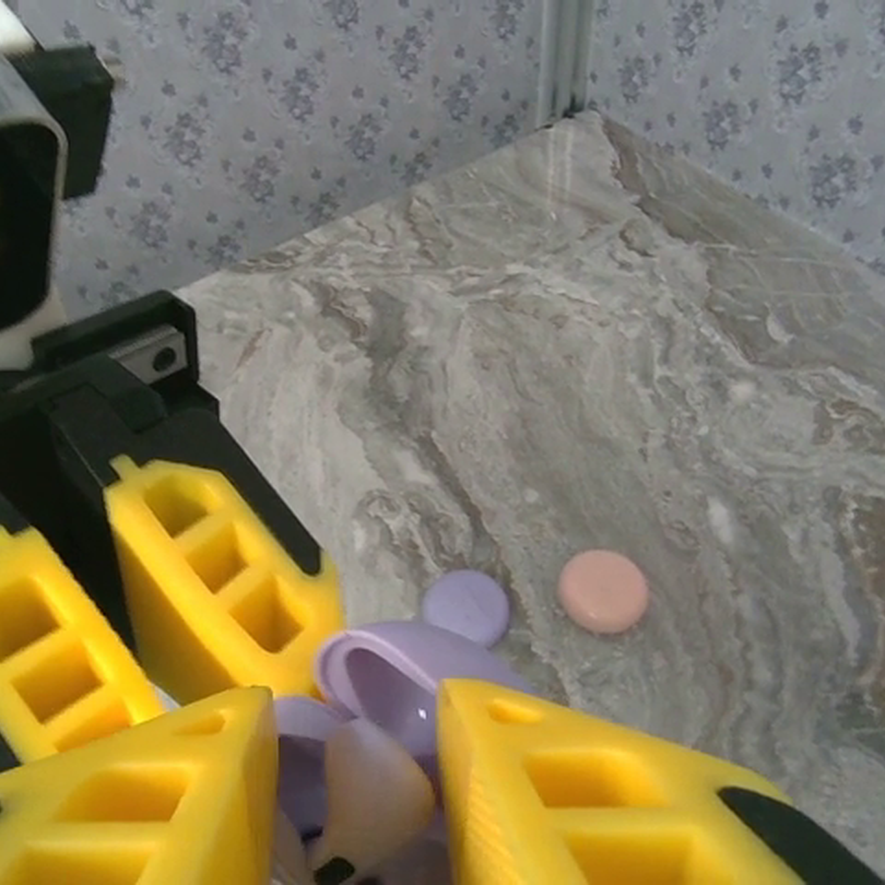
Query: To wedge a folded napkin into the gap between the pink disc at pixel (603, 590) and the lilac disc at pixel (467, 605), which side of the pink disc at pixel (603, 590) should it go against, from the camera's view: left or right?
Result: left
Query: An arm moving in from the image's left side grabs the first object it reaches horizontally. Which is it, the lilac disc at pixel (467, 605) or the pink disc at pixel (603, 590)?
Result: the lilac disc
